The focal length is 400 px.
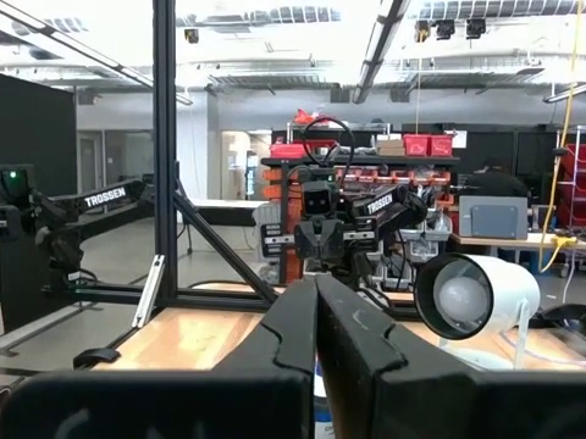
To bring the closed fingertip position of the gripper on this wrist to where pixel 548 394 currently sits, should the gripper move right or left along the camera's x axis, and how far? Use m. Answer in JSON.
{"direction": "right", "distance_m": 0.017}

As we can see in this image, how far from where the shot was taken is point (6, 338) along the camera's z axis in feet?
7.80

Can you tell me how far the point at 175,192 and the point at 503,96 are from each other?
4.85 meters

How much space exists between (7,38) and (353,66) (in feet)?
12.32

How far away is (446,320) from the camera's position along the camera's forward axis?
1.788 feet

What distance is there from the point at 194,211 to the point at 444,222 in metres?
1.85

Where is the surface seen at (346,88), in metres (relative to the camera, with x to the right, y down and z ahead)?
(0.635, -1.584, 4.819)

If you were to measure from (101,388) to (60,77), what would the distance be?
5.67 metres

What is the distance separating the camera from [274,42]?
14.692ft

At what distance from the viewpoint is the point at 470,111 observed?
4.63 meters

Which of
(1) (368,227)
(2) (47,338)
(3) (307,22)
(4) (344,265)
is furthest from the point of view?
(3) (307,22)

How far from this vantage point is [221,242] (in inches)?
30.95

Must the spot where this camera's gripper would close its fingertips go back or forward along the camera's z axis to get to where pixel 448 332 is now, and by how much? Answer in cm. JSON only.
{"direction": "forward", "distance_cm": 41.1}

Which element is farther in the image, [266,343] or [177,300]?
[177,300]

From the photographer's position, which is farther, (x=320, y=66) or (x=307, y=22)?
(x=320, y=66)

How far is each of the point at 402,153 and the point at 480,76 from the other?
116.46 inches

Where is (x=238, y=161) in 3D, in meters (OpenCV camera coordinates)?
(-0.664, -0.704, 4.796)

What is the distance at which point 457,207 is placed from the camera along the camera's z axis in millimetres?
2345

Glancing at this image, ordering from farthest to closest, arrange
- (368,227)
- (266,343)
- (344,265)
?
(344,265) > (368,227) > (266,343)

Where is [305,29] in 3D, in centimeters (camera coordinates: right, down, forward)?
(13.1, -199.7, 417.7)

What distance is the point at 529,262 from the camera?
9.033 feet

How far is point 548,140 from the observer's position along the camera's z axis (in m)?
4.16

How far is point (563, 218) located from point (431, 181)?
7.303 feet

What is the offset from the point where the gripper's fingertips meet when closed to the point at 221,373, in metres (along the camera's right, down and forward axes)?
(-0.012, -0.005, -0.073)

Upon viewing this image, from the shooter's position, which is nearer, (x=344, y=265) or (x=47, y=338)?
(x=344, y=265)

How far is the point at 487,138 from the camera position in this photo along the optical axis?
4.22m

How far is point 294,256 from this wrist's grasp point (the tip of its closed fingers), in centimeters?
58.4
